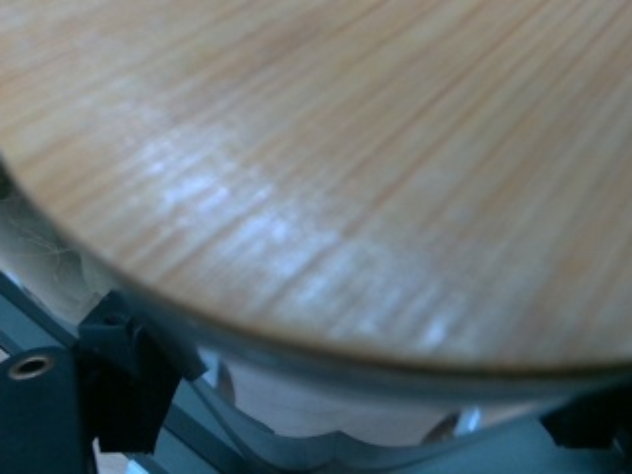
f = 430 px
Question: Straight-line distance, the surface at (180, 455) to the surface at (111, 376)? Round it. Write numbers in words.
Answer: eight centimetres

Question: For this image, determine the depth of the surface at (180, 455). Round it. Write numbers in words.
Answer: thirteen centimetres

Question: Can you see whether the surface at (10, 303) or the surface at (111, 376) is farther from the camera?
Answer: the surface at (10, 303)

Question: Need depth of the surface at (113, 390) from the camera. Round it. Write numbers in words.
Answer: seven centimetres

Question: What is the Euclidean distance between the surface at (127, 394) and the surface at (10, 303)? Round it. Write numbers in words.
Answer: twelve centimetres

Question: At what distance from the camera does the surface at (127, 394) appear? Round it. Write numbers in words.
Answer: seven centimetres

